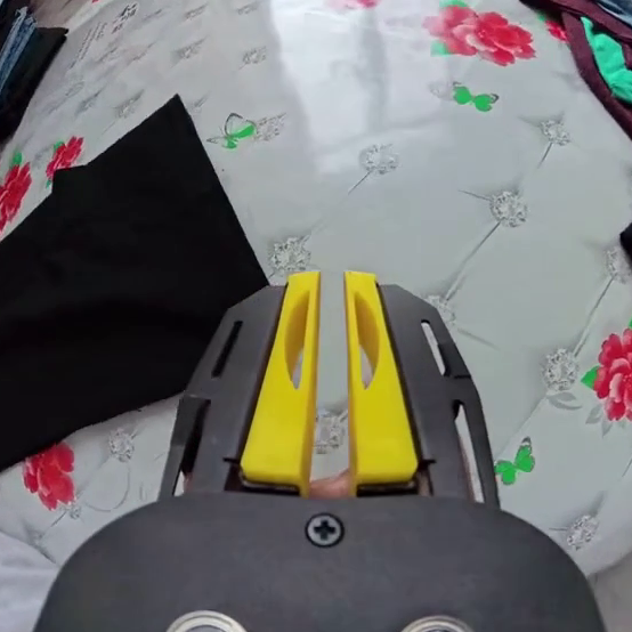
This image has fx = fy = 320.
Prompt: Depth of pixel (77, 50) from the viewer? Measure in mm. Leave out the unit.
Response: 542

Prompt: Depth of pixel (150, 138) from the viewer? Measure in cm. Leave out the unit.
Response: 38.9

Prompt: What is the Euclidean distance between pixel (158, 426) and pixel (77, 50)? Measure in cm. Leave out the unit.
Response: 102.5

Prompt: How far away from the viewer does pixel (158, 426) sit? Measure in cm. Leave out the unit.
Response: 32.3

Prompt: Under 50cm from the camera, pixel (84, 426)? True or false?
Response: true

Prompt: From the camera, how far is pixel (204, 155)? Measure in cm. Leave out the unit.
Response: 36.5

